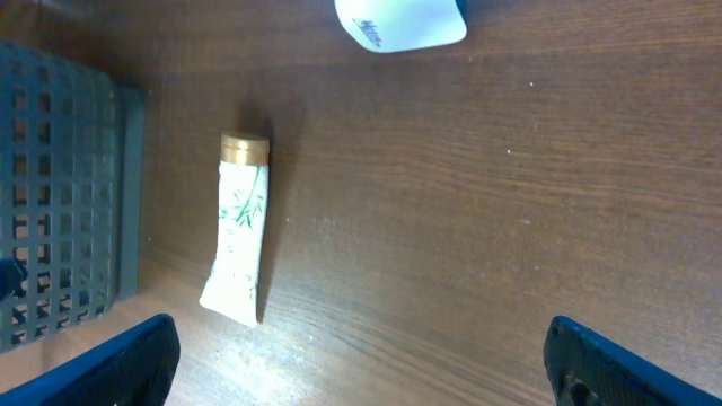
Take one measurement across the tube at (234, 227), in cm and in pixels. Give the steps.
Real span ~ 20.2 cm
Edge pixels: (227, 316), (243, 134)
Span in the image = sqrt((243 - 227)**2 + (316 - 134)**2) = 183 px
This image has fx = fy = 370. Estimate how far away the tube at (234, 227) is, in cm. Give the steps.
Depth = focal length * real span / span in the image = 370 * 20.2 / 183 = 40.8 cm
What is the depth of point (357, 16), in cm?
26.7
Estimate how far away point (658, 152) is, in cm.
22.5
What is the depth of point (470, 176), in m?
0.287
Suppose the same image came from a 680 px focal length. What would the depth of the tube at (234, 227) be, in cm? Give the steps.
Depth = focal length * real span / span in the image = 680 * 20.2 / 183 = 75.1 cm
